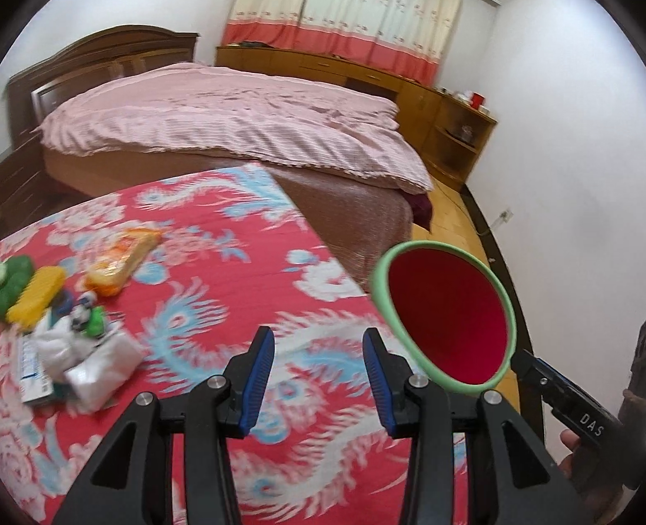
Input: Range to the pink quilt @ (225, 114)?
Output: 71.1 cm
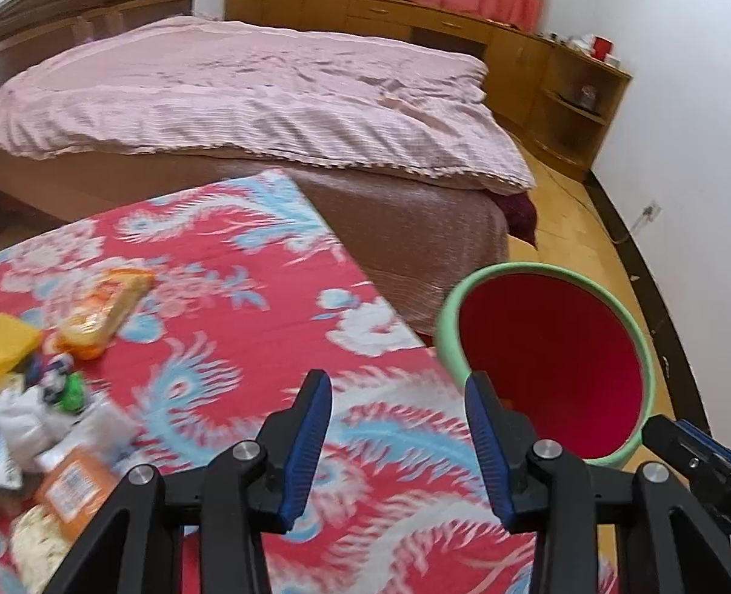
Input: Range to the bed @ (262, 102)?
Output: 71.7 cm
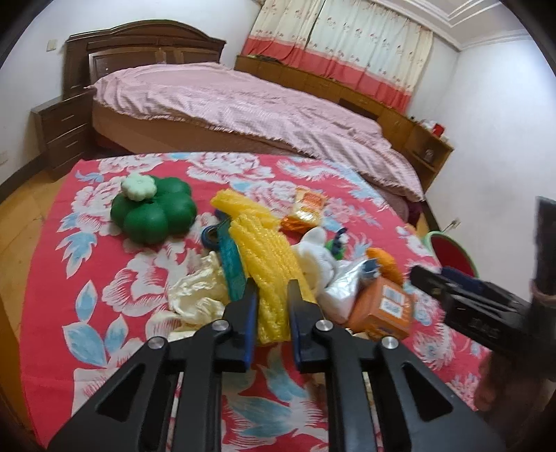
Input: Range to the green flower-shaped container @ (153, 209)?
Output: 17.5 cm
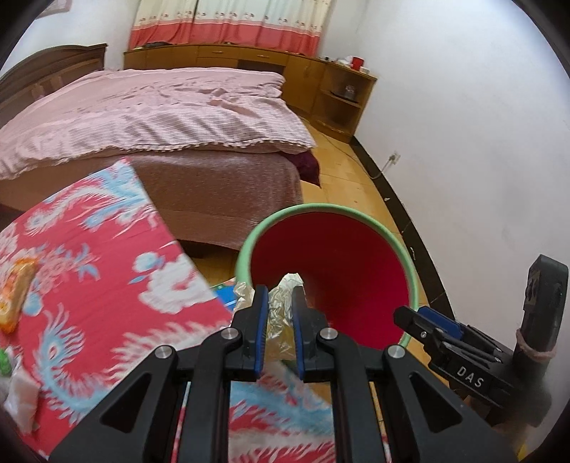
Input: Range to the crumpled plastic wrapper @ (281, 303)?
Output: 12.1 cm
